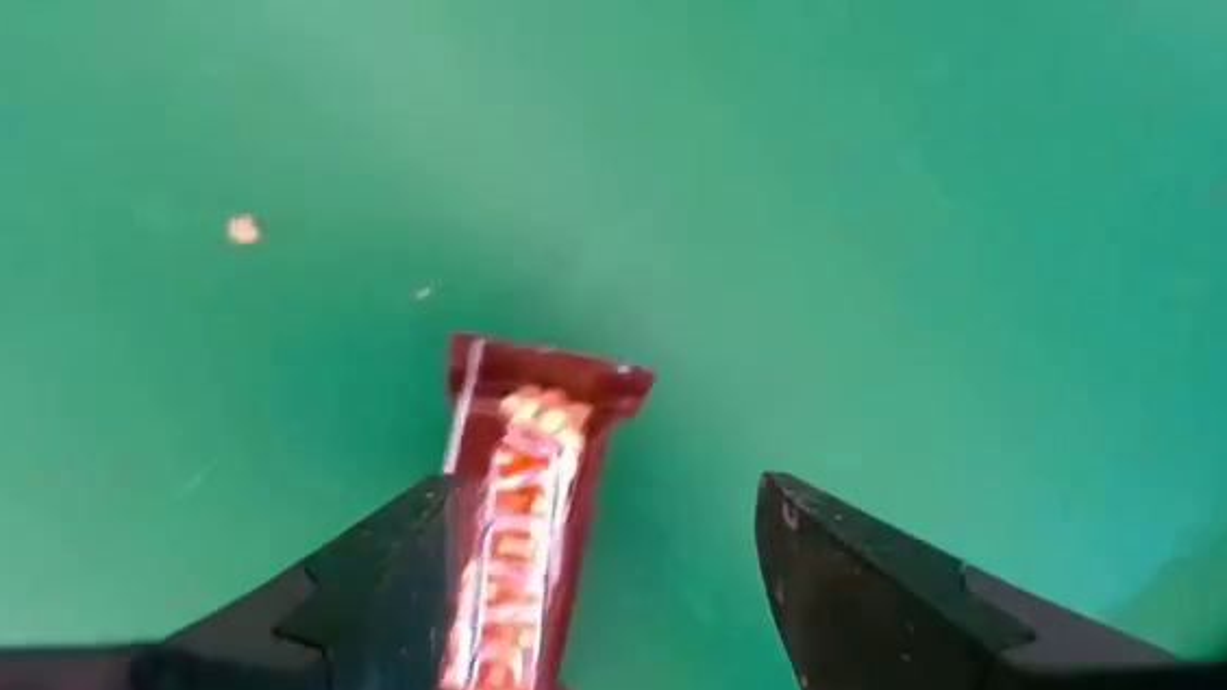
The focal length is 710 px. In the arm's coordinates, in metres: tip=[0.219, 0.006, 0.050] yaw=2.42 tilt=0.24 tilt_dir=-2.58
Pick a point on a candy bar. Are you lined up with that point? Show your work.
Candy bar: pixel (516, 543)
Spot straight below the gripper: (584, 456)
Gap right in the image ~ -0.014 m
Gap up in the image ~ -0.018 m
Image right, in the arm's axes = (cos(yaw), sin(yaw)) = (cos(2.42), sin(2.42)) = (-0.751, 0.661)
Image up, in the arm's axes = (-sin(yaw), cos(yaw)) = (-0.661, -0.751)
Move = gap right * image right + gap up * image up = -0.014 * (-0.751, 0.661) + (-0.018) * (-0.661, -0.751) = (0.022, 0.004) m
Goal = tip + move = (0.219, 0.006) + (0.022, 0.004) = (0.241, 0.010) m
Length of the move = sqrt(0.022**2 + 0.004**2) = 0.022 m
Lined up (within 0.02 m)? 0.022 >= 0.02, so no
